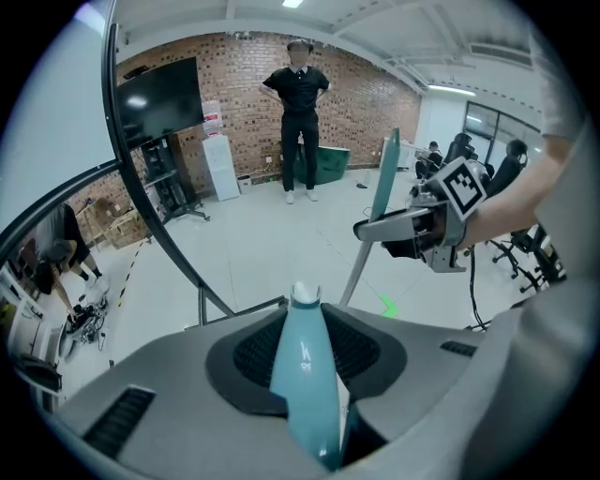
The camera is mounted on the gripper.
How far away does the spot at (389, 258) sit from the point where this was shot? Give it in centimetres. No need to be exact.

approx. 94 cm

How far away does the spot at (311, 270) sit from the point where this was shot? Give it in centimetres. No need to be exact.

approx. 89 cm

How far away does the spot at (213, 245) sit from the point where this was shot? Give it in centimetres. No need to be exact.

approx. 105 cm

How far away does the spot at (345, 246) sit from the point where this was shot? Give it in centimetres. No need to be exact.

approx. 104 cm

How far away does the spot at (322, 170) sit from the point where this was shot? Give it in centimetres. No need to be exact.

approx. 181 cm

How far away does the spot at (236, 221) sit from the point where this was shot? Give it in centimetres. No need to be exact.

approx. 129 cm

